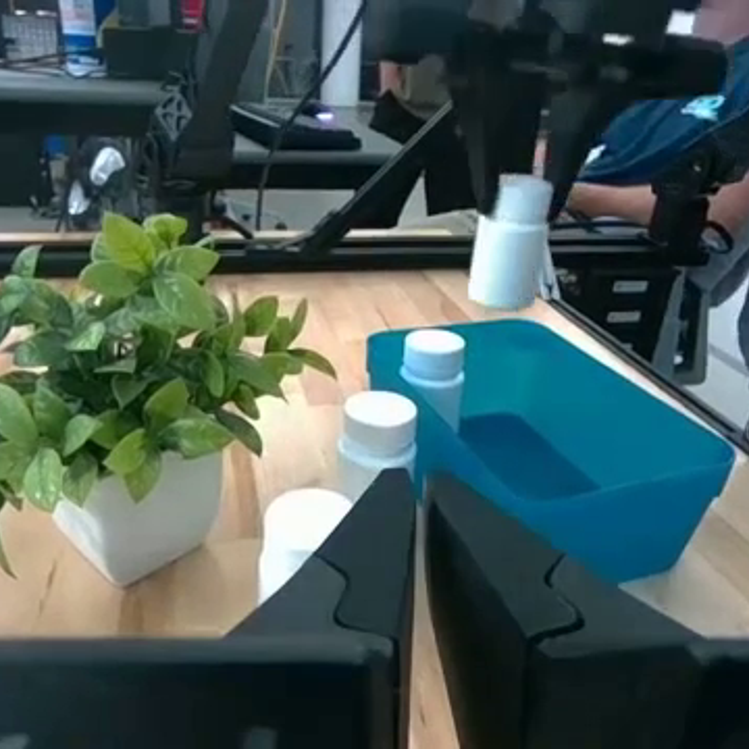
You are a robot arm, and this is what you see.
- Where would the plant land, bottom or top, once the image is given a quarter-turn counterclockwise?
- Bottom
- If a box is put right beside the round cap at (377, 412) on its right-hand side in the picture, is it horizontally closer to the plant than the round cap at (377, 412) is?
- No
